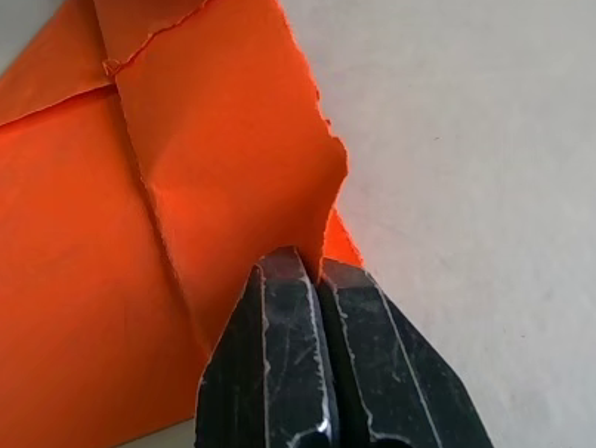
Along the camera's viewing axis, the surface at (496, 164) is 13 cm out.
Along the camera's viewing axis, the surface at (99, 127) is 13 cm out.
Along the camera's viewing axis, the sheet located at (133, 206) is 12 cm out.
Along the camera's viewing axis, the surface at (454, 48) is 14 cm out.
